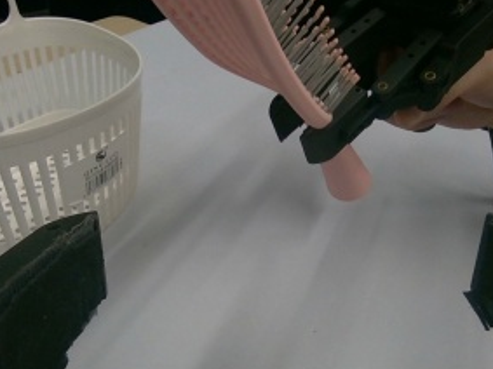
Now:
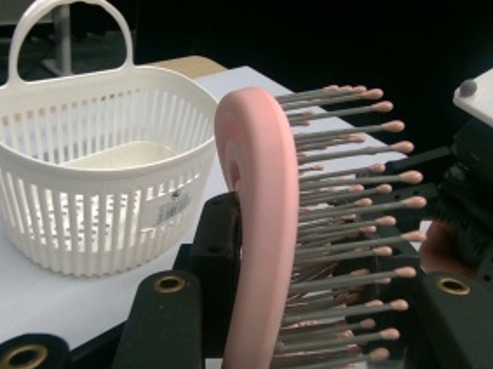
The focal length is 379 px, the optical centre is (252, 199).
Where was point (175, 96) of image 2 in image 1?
[84, 51]
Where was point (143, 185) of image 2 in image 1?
[54, 148]
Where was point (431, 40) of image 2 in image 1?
out of view
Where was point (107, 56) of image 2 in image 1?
hidden
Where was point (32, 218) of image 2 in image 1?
out of view
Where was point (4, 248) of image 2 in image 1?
out of view
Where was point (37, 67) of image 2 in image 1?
out of view
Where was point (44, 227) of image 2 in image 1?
out of view
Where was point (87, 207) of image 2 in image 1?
out of view
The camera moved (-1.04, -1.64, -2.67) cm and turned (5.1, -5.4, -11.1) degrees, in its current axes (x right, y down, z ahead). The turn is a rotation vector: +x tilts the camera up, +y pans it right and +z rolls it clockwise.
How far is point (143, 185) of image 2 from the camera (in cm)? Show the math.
In image 1: (54, 148)
Lens distortion: small
With the camera's turn undone = (54, 148) rotated by (-5.1, 5.4, 11.1) degrees = (109, 151)
Disparity in x = 109 - 143 = -34 px
Pixels from centre = 109 - 252 = -143 px
Depth = (focal length × move right - pixels from centre × move ahead) / disparity = (379 × (-1.04) - (-143) × (-2.67)) / (-34) = (-394.16 - 381.81) / (-34) = -775.97 / (-34) = 22.8 cm
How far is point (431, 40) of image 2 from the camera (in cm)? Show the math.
In image 1: out of view, so can't triangulate
Estimated depth ≈ 114.1 cm
